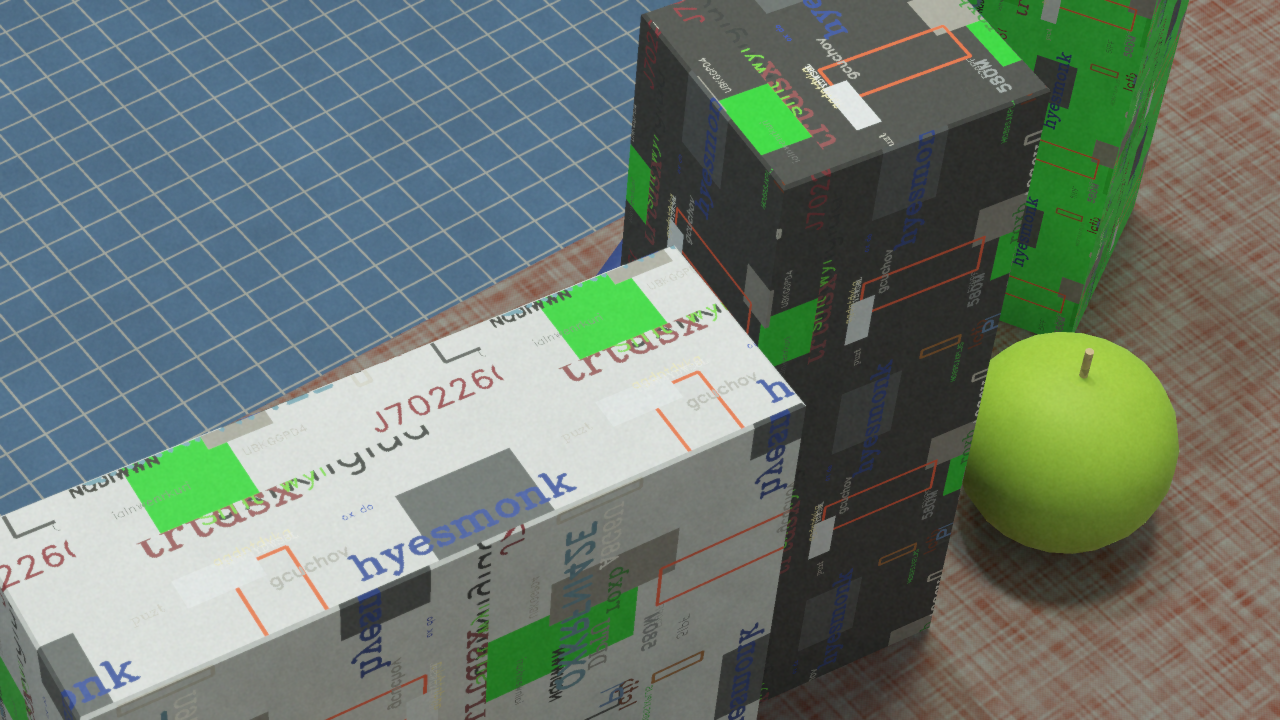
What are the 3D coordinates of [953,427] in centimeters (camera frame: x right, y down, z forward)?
(8.2, 1.8, 77.4)

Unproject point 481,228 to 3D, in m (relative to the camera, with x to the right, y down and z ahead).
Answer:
(-0.099, -0.083, 1.852)

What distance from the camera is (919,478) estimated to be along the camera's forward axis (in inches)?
30.84

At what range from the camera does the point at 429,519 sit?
0.60 metres

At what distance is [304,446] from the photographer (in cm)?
61.5

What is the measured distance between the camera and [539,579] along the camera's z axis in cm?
62.2

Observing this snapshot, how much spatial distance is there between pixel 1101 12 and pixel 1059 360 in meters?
0.10

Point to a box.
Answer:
[845, 266]

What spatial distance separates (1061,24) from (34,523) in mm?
362

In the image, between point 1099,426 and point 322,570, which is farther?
point 1099,426

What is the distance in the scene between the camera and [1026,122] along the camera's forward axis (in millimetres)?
692

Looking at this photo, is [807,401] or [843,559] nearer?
[807,401]

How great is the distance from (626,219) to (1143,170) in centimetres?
26.4

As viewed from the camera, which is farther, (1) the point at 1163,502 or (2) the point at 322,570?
(1) the point at 1163,502

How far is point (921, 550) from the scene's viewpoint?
81.2cm

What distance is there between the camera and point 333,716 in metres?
0.61

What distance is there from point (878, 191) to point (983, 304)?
0.232 ft

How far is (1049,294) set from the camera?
0.91m
